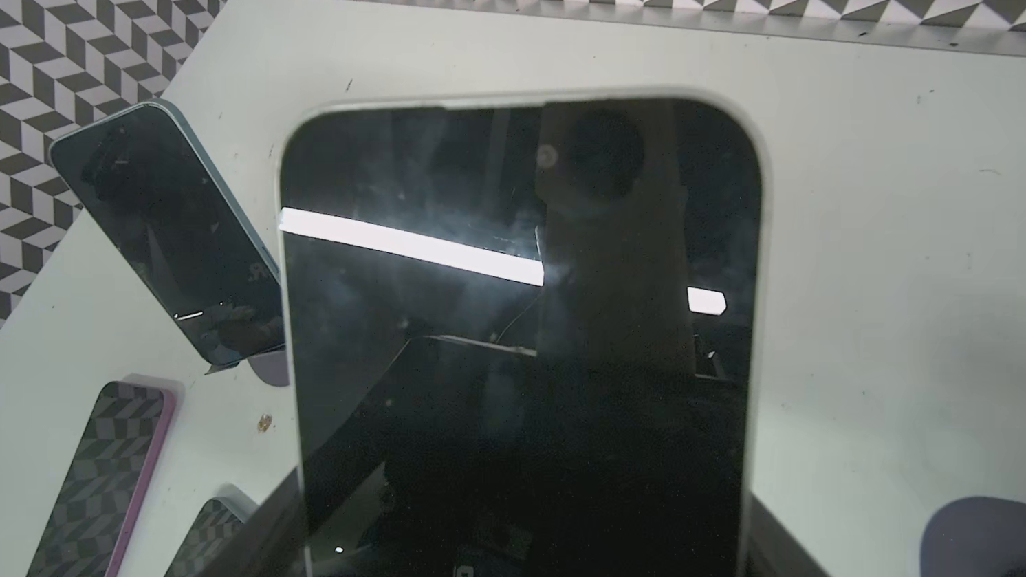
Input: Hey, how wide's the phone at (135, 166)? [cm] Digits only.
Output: 6.6
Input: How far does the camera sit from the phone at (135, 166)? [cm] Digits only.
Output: 23.3
